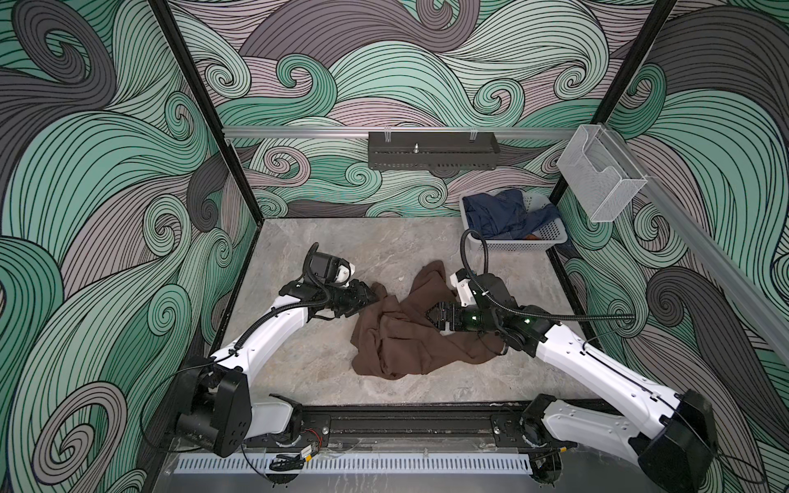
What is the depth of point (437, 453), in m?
0.718
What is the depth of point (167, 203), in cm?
77.1
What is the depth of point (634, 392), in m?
0.430
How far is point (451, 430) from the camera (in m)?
0.759
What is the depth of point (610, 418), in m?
0.527
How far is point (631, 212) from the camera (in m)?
0.844
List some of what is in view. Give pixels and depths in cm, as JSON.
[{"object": "white plastic laundry basket", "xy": [497, 220], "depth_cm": 113.8}, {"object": "blue denim trousers", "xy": [504, 215], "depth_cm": 114.9}, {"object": "white slotted cable duct", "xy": [305, 463], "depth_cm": 70.6}]
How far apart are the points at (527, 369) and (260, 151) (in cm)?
110.9
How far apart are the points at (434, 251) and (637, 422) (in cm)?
77.0
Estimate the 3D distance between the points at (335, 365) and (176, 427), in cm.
47.2
